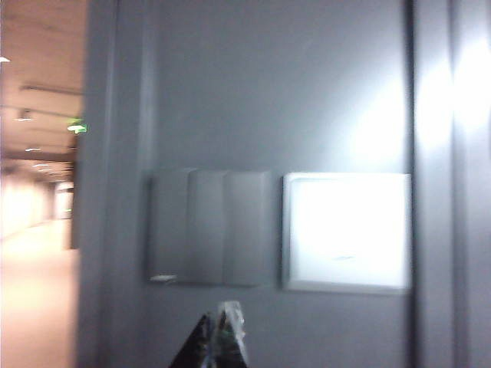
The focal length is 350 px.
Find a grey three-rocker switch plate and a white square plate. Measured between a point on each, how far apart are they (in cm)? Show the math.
Grey three-rocker switch plate: pixel (209, 227), depth ≈ 31.2 cm
White square plate: pixel (347, 232), depth ≈ 31.0 cm
Offset in the image plane ≈ 12.3 cm
Depth offset = 31.2 − 31.0 = 0.2 cm
Total distance = √(offset in the image plane² + depth offset²) = √(12.3² + 0.2²) = 12.3 cm
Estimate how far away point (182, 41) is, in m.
0.33
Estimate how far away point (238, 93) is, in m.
0.32
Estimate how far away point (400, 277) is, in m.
0.30
